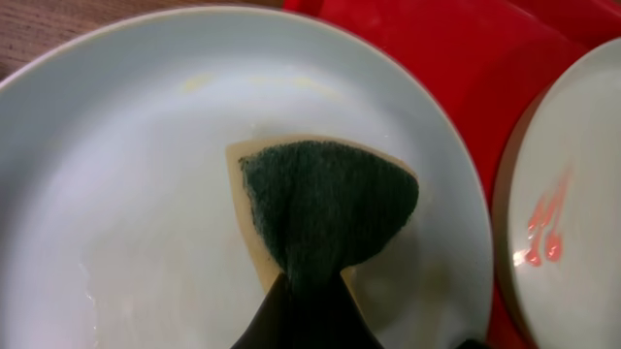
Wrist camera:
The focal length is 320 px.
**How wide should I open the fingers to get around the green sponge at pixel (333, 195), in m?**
0.051

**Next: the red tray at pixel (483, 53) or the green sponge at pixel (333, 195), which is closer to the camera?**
green sponge

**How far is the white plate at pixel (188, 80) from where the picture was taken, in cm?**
12.0

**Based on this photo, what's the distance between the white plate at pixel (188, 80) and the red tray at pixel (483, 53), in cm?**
13.9

